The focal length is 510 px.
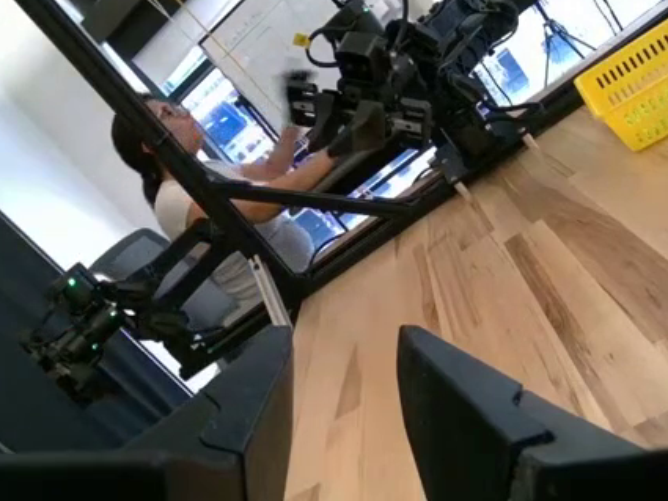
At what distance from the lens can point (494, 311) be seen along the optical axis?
456 mm

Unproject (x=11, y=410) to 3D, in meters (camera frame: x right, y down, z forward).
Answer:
(-0.920, 0.458, 1.391)

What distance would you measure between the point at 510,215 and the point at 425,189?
0.754 ft

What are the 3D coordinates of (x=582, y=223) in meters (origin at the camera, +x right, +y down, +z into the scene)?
(0.223, -0.024, 0.474)

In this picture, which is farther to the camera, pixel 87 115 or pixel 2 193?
pixel 87 115

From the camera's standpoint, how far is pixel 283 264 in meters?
0.834

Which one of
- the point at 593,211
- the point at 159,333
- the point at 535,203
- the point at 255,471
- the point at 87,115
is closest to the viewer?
the point at 255,471

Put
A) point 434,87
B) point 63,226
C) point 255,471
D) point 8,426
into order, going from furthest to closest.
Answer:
1. point 63,226
2. point 8,426
3. point 434,87
4. point 255,471

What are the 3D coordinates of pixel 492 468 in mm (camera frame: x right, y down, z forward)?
(20, 28, 65)

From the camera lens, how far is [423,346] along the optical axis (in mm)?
94

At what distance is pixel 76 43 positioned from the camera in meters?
0.694

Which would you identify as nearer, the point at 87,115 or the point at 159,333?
the point at 159,333

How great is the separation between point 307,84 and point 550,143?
31.6 cm

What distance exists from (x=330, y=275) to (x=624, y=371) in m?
0.542

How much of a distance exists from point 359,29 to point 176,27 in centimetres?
231.8

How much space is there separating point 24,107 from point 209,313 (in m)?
2.335

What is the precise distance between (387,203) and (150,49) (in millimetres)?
2346

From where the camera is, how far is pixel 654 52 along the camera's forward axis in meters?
0.576

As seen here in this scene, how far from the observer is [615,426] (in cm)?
29.2

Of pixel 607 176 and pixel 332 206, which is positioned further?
pixel 332 206

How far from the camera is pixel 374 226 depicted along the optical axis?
0.833 metres

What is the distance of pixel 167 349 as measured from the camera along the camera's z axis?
874mm

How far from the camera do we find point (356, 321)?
0.638m
